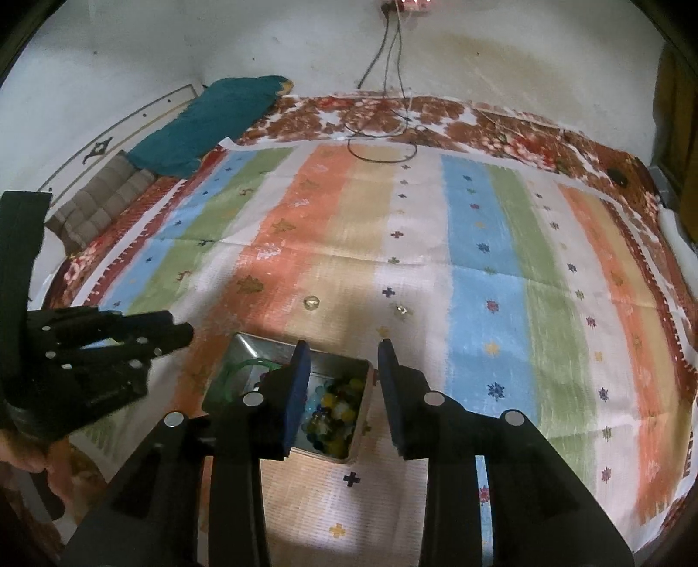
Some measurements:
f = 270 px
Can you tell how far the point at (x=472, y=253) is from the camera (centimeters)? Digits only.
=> 37.4
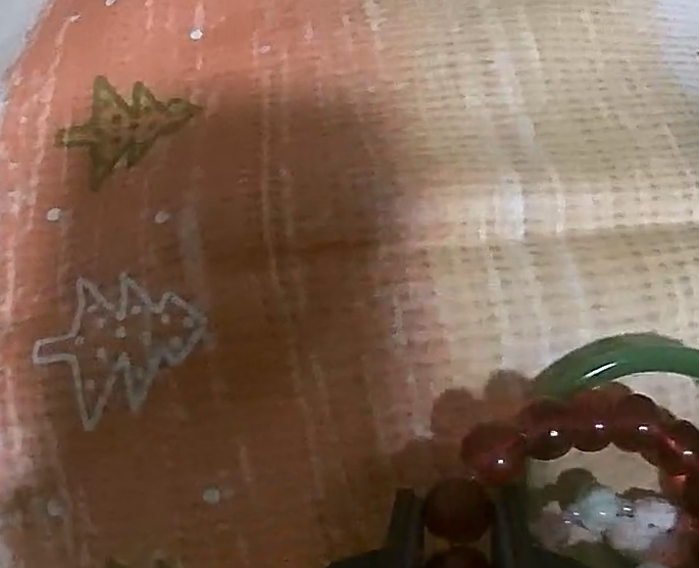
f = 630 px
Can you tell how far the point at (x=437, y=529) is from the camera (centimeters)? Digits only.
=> 11.2
